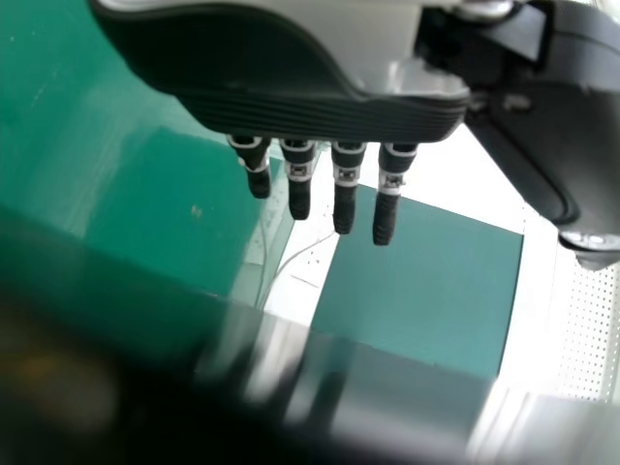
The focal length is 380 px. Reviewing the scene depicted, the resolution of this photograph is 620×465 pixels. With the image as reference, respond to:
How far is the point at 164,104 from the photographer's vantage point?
0.27 m

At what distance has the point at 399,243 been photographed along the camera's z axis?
77.8 centimetres
